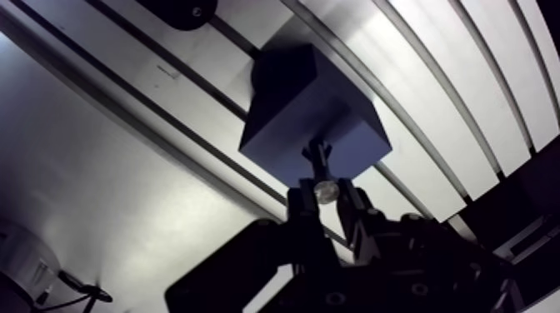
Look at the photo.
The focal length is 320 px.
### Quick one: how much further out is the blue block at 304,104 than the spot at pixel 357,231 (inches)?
2.1 in

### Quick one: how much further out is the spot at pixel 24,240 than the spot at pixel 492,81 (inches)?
6.4 in

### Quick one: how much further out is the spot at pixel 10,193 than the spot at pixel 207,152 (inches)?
2.0 in

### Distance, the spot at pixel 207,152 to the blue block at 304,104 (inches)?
5.7 in

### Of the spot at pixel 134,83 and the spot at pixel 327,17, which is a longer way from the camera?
The spot at pixel 134,83

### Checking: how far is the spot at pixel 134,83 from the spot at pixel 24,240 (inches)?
14.3 in

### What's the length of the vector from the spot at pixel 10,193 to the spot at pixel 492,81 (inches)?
24.1 in

